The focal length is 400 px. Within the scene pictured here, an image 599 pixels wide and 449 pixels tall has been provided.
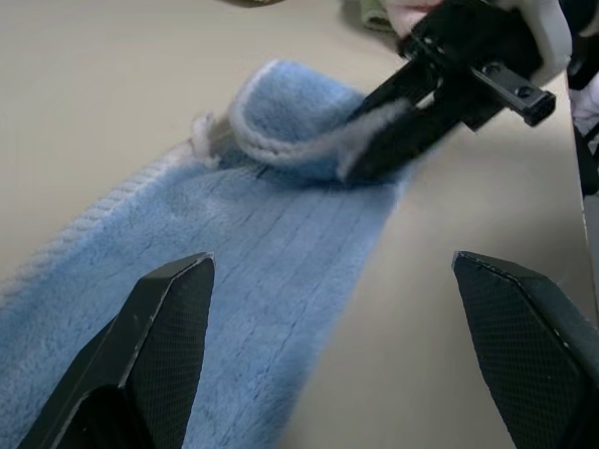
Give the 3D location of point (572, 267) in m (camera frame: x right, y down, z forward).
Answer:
(0.144, 0.023, 0.206)

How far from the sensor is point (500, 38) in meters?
0.189

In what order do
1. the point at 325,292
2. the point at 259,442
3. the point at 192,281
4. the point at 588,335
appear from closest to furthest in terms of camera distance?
the point at 588,335
the point at 192,281
the point at 259,442
the point at 325,292

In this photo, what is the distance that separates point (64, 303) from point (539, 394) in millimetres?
153

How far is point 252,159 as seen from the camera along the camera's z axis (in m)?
0.223

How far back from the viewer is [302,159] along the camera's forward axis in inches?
8.43

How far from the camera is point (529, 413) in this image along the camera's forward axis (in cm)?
6.9

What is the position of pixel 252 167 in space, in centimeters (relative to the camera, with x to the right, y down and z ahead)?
(-2.6, -3.2, 22.2)

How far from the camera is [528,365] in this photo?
0.229 feet

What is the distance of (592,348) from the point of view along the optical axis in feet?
0.197

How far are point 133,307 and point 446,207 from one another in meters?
0.198

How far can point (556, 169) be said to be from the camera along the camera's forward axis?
11.07 inches

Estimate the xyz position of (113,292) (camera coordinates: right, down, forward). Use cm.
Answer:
(-7.3, 2.7, 15.3)

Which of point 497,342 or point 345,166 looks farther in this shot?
point 345,166

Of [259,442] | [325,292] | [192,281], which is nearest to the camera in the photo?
[192,281]

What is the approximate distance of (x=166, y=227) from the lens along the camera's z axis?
0.183 m

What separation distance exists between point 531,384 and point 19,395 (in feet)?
0.461

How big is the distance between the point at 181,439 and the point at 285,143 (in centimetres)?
16.9

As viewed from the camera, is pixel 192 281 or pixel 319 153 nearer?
pixel 192 281

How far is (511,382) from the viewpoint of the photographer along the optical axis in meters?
0.075

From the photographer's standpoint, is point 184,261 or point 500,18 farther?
point 500,18

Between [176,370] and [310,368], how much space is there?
3.17 inches

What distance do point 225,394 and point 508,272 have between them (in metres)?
0.096
